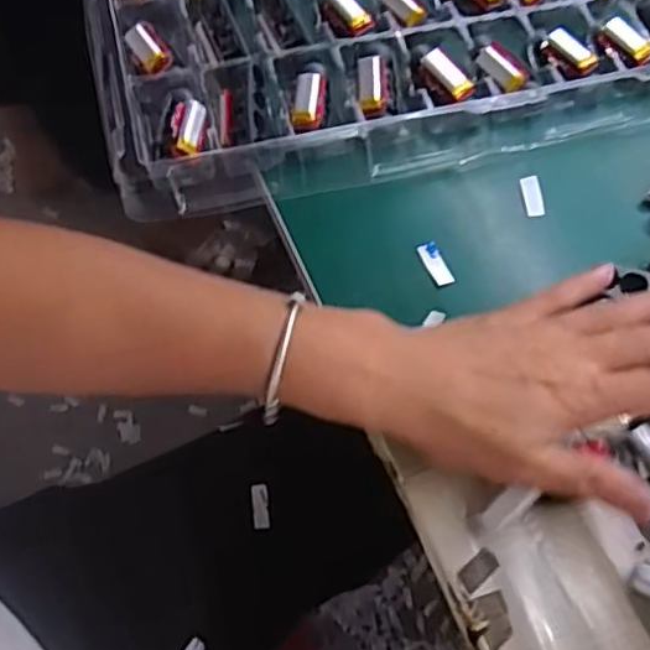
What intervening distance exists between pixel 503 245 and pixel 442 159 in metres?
0.068

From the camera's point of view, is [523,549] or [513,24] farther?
[513,24]

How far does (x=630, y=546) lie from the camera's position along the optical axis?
0.358 meters

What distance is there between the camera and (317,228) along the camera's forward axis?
431 mm

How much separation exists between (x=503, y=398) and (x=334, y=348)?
0.254 ft

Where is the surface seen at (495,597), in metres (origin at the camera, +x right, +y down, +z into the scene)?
(0.077, 0.120, 0.348)

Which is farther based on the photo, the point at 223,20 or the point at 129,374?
the point at 223,20

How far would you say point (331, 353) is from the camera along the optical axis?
1.078 feet

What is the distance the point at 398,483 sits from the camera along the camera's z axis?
1.223 ft

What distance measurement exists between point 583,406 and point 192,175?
0.252 meters

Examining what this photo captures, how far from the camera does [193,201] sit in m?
0.430

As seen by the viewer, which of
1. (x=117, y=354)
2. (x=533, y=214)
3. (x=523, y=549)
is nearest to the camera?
(x=117, y=354)

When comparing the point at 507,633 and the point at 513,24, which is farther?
the point at 513,24

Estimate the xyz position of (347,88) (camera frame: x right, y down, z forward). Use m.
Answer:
(0.014, -0.149, 0.448)

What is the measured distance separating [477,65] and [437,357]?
0.221 m

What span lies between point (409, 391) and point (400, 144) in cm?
18.9

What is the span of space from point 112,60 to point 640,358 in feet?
1.130

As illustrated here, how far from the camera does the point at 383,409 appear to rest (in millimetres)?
330

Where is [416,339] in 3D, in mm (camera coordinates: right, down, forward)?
(43, 6, 348)

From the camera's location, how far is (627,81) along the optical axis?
1.456 feet

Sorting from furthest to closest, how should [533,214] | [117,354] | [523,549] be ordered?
[533,214] → [523,549] → [117,354]

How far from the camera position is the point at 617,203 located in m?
0.451

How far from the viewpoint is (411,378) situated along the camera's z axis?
1.078 feet
